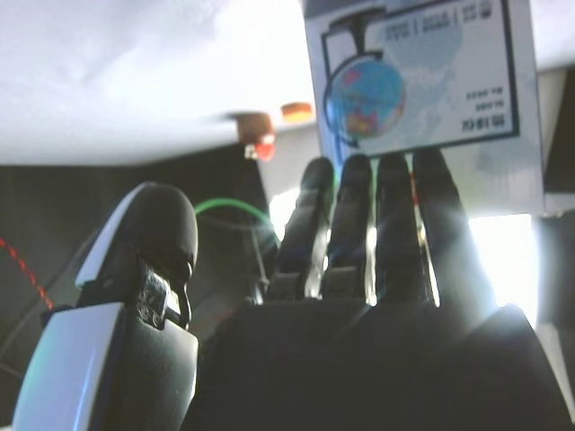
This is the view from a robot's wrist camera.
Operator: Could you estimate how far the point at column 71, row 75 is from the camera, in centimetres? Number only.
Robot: 19.2
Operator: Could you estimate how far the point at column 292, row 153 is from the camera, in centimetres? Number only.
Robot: 60.7
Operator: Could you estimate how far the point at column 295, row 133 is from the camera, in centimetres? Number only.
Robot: 59.3
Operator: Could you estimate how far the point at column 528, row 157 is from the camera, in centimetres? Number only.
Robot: 17.1
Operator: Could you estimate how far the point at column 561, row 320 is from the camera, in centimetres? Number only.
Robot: 69.1
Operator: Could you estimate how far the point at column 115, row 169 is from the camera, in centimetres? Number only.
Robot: 62.7
